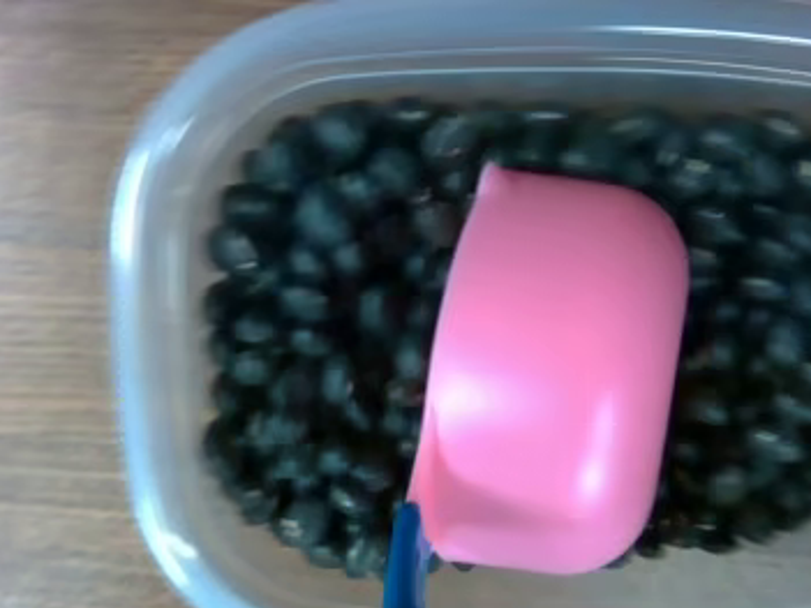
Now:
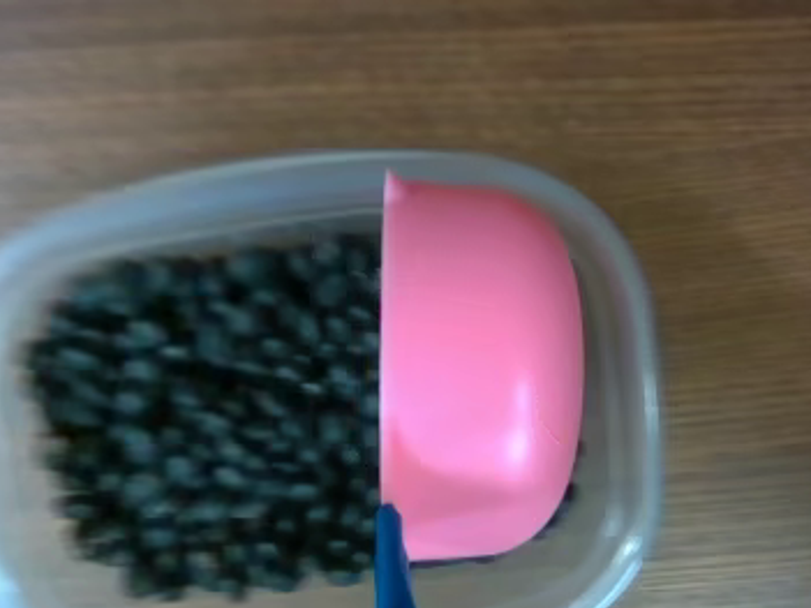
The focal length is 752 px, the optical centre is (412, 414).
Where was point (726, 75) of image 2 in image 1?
out of view
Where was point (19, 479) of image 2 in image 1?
[185, 348]
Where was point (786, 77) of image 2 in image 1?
out of view
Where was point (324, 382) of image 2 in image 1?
hidden
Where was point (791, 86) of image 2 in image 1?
out of view
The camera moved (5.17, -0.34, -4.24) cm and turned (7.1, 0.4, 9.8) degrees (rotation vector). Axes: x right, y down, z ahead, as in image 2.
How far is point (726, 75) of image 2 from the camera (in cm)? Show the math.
Match in image 1: out of view, so can't triangulate
Depth ≈ 23.0 cm
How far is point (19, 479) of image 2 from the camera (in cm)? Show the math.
Match in image 1: (185, 348)
Lens distortion: small
Without the rotation = (185, 348) rotated by (-7.1, -0.4, -9.8) degrees = (179, 481)
Parallax in x = 179 − 19 = 160 px
Pixels from centre = 179 − 412 = -233 px
Depth = (focal length × move right − pixels from centre × move ahead) / parallax = (752 × 5.17 − (-233) × (-4.24)) / 160 = (3887.84 − 987.92) / 160 = 2899.92 / 160 = 18.1 cm
